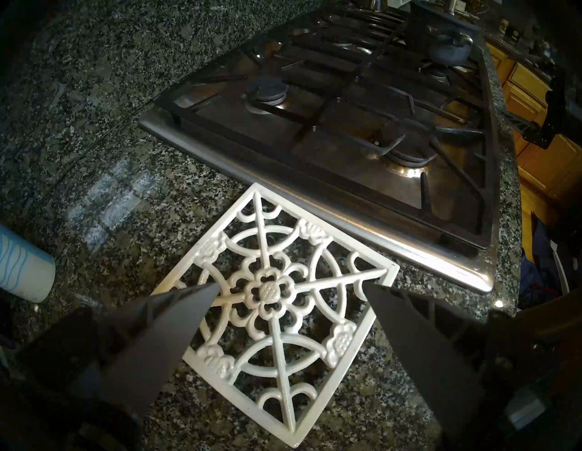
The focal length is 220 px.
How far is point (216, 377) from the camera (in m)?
0.157
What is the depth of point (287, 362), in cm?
17.0
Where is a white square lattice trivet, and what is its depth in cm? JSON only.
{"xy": [269, 291], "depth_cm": 18.8}
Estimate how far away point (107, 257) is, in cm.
21.9
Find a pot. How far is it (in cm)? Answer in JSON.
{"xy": [435, 33], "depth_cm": 33.0}
